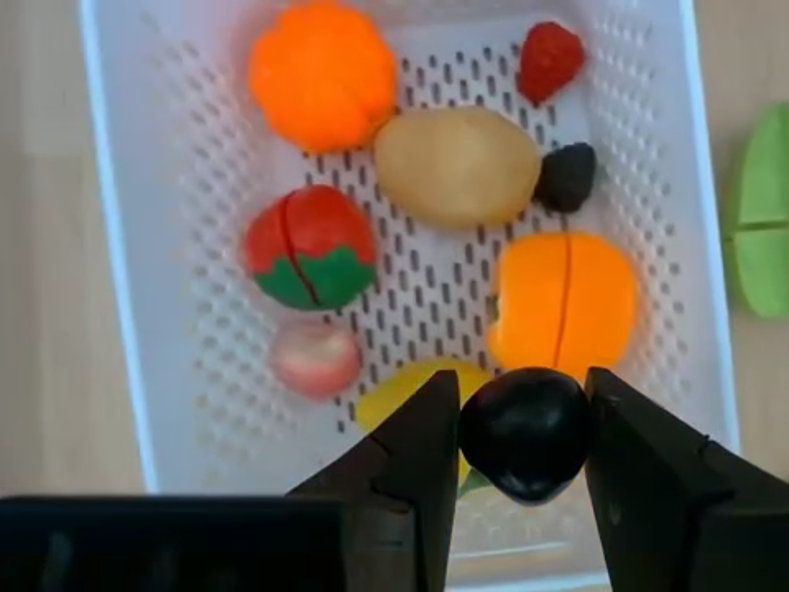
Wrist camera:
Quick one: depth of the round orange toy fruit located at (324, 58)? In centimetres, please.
17.2
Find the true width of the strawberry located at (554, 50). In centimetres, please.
2.6
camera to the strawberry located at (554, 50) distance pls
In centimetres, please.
18.7
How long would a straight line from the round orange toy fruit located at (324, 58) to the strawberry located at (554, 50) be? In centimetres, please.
7.9
